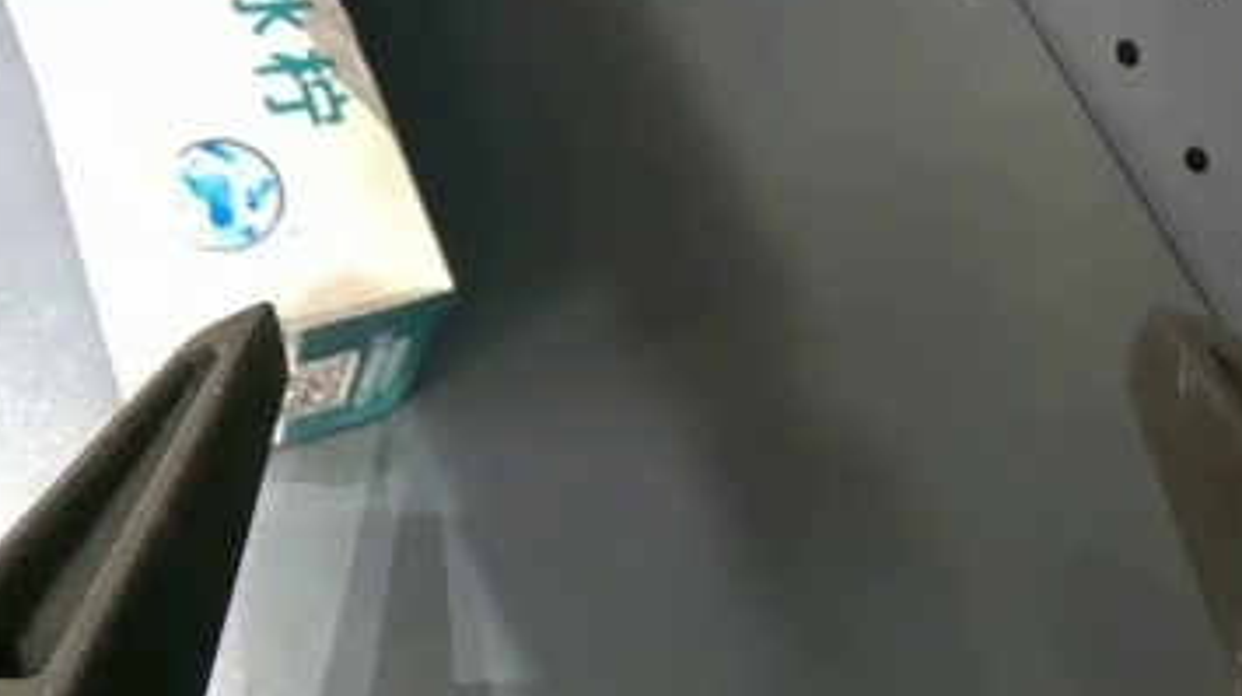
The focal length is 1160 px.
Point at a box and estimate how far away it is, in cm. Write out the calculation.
Pixel: (232, 162)
Endpoints: (47, 121), (352, 29)
Apparent size = √((352 − 47)² + (121 − 29)²) = 319 px
Actual size ≈ 4.2 cm
Distance from the camera = focal length × actual size ÷ apparent size = 1160 × 4.2 ÷ 319 = 15.3 cm
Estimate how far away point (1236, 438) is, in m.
0.104
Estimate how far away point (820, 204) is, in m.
0.220
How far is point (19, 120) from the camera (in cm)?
19.4
